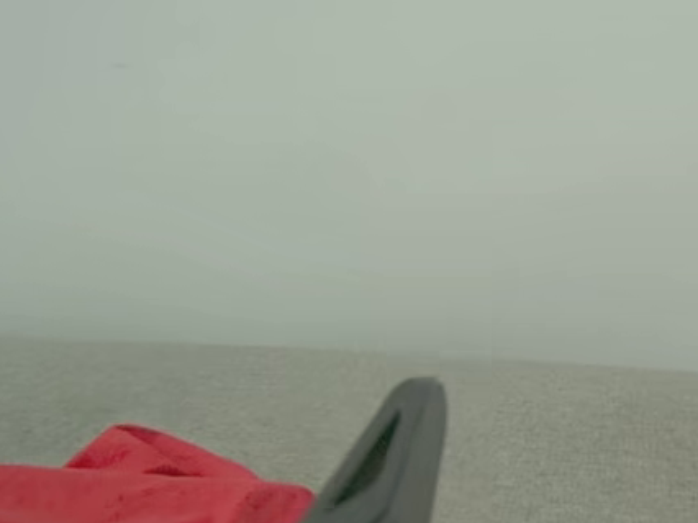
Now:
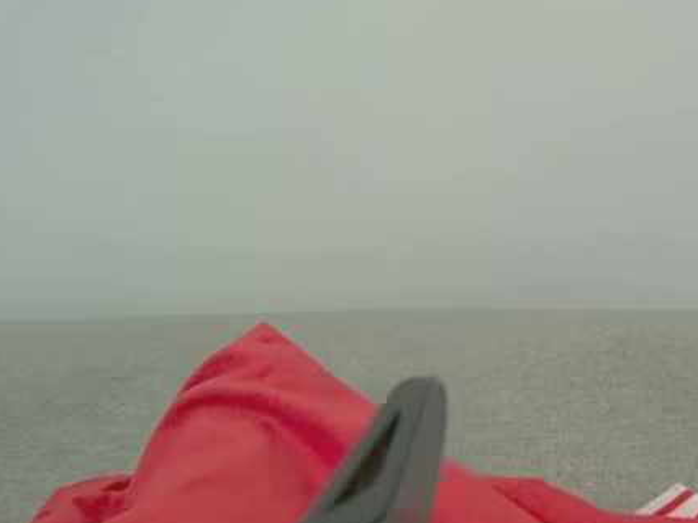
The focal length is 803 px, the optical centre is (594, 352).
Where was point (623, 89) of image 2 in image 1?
[642, 143]
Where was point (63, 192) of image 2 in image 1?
[64, 207]
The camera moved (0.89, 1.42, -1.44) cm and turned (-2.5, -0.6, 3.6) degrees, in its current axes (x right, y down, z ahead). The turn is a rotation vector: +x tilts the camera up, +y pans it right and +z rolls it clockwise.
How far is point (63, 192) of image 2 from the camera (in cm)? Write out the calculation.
Match in image 1: (64, 207)
Lens distortion: too large to triangulate
Depth ≈ 68.9 cm
